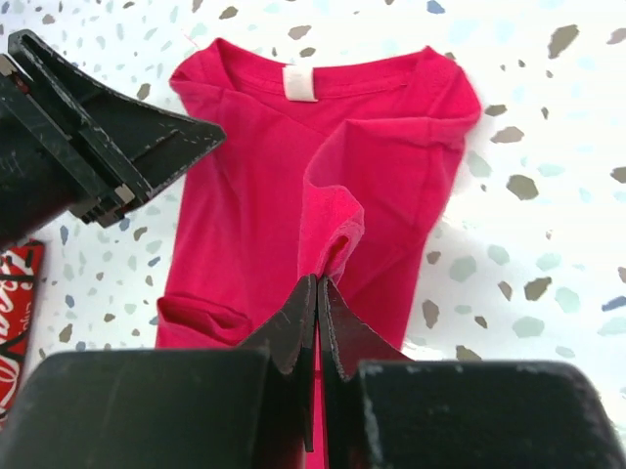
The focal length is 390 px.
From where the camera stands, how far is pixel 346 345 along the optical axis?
0.270ft

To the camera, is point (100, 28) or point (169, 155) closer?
point (169, 155)

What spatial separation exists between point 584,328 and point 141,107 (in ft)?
1.042

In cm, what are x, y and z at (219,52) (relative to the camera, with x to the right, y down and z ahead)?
(-8.7, -16.3, 33.0)

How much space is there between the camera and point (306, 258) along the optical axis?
0.148 m

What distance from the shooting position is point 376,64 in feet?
0.978

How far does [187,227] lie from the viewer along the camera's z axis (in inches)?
14.08

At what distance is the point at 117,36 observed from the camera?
0.397 m

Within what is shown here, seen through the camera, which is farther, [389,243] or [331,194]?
[389,243]

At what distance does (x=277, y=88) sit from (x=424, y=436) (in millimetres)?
332

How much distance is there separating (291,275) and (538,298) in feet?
0.602

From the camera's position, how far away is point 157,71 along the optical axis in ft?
1.239

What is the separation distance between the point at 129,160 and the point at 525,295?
271mm

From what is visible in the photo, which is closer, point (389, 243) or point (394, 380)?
point (394, 380)

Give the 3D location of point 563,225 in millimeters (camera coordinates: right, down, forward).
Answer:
(164, -10, 258)

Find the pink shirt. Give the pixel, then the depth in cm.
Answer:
[245, 215], 33.0 cm

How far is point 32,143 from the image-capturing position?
7.60 inches

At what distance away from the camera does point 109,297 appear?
397mm
